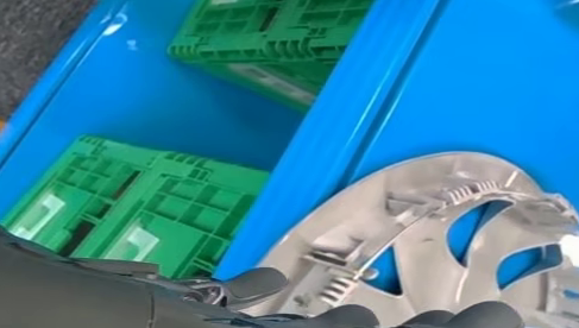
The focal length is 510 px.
In camera coordinates, the wheel cover located at column 428, row 225 has a depth of 23.7 centimetres.
The vector from point column 564, row 301 to the wheel cover located at column 428, row 225 has a length of 12.0 centimetres.
Measured point to point, point column 489, row 213 and point column 308, row 263 are 12.0 centimetres apart.
Comparing how far point column 421, row 262 and point column 517, row 239 are from the camera, the nearer is point column 421, row 262.
Seen from the camera, point column 489, row 213 lies further off than point column 308, row 263 by about 6.3 centimetres.
In camera coordinates, point column 524, row 275 has a depth of 29.1 centimetres.
From the look of it, point column 564, row 301 is 28.4 centimetres from the camera.
